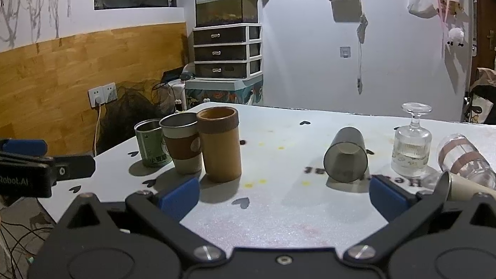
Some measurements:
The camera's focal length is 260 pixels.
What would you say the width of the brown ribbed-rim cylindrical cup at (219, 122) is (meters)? about 0.063 meters
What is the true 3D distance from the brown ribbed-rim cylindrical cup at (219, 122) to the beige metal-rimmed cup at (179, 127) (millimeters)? about 77 millimeters
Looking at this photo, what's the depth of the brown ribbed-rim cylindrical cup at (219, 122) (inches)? about 15.8 inches
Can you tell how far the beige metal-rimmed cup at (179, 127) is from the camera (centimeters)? about 41.6 centimeters
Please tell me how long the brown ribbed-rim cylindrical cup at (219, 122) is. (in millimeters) about 132 millimeters
